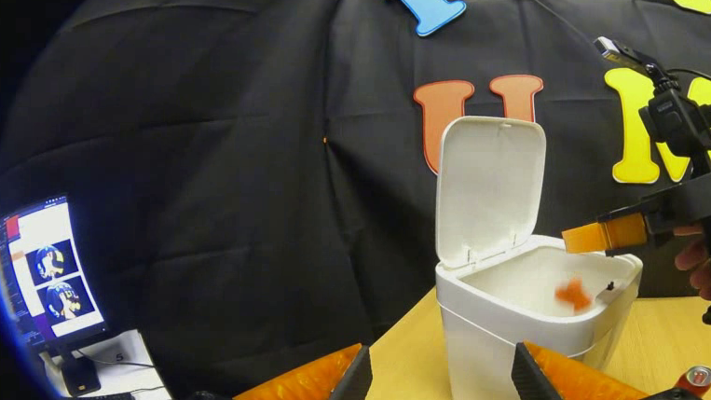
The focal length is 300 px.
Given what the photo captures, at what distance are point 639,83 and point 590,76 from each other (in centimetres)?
11.9

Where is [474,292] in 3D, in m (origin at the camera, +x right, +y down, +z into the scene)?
(0.108, 0.099, 0.249)

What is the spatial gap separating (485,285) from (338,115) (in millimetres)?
636

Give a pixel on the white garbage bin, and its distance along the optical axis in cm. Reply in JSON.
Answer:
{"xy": [505, 351], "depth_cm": 21.8}

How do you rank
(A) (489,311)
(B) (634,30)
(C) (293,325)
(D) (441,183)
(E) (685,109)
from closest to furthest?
(E) (685,109) → (A) (489,311) → (D) (441,183) → (B) (634,30) → (C) (293,325)

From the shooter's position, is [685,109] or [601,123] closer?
[685,109]

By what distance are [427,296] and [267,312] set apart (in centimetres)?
45.4

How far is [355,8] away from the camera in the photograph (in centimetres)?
75.6

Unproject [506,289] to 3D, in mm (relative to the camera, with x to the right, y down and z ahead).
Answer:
(203, 141, 353)

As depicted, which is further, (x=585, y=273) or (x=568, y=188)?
(x=568, y=188)

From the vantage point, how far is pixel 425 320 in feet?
2.134

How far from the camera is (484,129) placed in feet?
0.967

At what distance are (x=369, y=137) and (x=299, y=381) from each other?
2.344 ft

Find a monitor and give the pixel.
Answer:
[51, 271]

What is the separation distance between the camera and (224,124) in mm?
679

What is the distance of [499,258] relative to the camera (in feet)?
1.122

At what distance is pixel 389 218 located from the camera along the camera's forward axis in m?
0.790

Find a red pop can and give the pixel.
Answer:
[699, 379]

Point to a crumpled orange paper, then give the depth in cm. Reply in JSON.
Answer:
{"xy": [571, 294], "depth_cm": 31.8}

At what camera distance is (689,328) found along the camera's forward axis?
24.8cm

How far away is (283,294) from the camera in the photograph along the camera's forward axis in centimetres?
77.2
